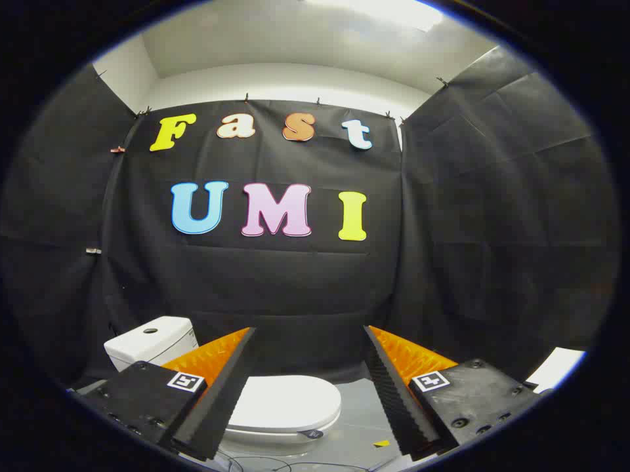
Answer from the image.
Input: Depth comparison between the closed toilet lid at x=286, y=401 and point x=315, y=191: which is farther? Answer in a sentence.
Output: Point x=315, y=191 is more distant.
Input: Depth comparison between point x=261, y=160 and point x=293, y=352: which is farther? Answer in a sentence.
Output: Point x=261, y=160 is more distant.
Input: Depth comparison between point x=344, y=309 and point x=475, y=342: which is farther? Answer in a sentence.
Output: Point x=344, y=309 is more distant.
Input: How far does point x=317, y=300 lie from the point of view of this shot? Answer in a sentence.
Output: Its depth is about 1080 millimeters.
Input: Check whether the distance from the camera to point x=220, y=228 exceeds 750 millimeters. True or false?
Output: true
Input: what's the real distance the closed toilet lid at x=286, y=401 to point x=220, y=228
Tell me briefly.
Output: Somewhere around 909 millimeters.
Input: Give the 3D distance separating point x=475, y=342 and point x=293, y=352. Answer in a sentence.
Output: It comes to 936 millimeters.
